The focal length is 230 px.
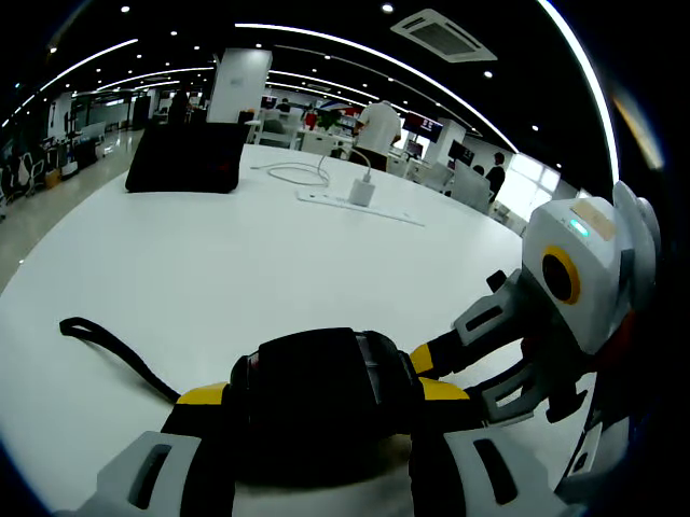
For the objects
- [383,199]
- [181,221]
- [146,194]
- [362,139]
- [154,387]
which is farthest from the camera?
[362,139]

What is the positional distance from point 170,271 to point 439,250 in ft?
1.41

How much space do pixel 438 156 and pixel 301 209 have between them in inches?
252.92

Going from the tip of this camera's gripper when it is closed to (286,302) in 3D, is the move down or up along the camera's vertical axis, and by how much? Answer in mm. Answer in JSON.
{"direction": "up", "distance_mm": 32}

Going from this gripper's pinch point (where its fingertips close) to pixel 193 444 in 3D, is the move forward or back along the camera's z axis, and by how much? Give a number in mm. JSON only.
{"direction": "back", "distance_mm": 67}

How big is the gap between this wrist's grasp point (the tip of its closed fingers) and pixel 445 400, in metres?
0.06

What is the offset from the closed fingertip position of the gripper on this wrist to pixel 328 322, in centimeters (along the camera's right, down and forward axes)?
(-0.5, -1.5, 8.1)

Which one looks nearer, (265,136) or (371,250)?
(371,250)

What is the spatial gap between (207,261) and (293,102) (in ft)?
21.31

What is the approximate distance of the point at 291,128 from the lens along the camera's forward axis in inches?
99.19

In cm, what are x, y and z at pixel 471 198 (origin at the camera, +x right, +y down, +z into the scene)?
(100.5, -52.7, 134.6)

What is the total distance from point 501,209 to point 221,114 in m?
7.11

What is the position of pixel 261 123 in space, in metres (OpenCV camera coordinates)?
(-0.913, -1.980, 2.473)

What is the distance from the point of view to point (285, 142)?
2.57m

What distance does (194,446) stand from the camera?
48 millimetres

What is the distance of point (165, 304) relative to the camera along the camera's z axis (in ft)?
0.51

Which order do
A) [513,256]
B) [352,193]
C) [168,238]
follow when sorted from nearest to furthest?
1. [168,238]
2. [352,193]
3. [513,256]

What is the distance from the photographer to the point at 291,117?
2.44m

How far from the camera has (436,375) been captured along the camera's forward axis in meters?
0.13

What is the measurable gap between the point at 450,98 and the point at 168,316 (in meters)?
6.23

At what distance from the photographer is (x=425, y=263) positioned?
34.4cm

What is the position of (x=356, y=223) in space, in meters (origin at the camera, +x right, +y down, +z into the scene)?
(0.044, -0.084, 0.386)

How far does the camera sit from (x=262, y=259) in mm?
242

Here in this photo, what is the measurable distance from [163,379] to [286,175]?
51.8cm

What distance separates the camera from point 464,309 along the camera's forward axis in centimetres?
27.2

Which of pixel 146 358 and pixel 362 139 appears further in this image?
pixel 362 139

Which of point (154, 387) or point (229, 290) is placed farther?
point (229, 290)
